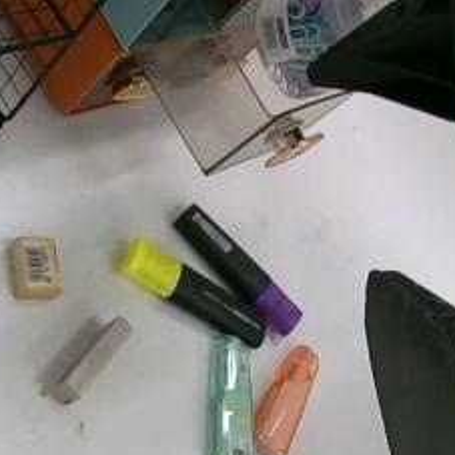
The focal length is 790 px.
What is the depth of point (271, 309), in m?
0.515
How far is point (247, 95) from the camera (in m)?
0.409
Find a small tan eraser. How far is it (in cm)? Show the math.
Position in the image: (35, 259)
Opposite edges: (36, 239), (36, 299)
Size in pixels = 299 - 239 = 60 px
True size ≈ 3.3 cm
Distance from the camera = focal length · true size / size in pixels = 790 · 3.3 / 60 = 43.5 cm
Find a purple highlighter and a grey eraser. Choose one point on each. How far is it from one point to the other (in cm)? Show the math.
Purple highlighter: at (229, 261), depth ≈ 51.2 cm
Grey eraser: at (75, 379), depth ≈ 40.3 cm
Difference in the image plane ≈ 9.9 cm
Depth difference = 51.2 - 40.3 = 10.9 cm
Distance = √(difference in the image plane² + depth difference²) = √(9.9² + 10.9²) = 14.7 cm
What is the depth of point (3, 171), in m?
0.456
